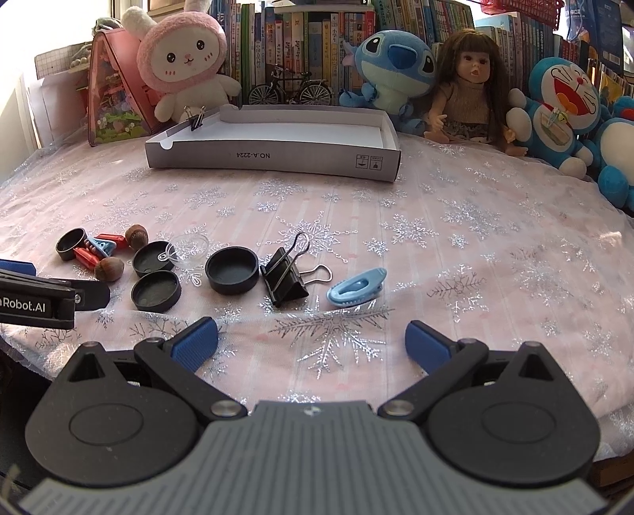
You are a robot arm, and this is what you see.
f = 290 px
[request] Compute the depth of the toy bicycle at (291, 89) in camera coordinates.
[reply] 0.517 m
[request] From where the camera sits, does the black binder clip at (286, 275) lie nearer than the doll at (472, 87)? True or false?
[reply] True
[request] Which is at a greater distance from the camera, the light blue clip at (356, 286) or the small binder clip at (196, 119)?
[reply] The small binder clip
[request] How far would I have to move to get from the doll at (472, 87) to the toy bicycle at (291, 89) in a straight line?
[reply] 0.343 m
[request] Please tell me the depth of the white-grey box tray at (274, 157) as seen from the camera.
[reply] 0.284 m
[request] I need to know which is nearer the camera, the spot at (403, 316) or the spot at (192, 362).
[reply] The spot at (192, 362)
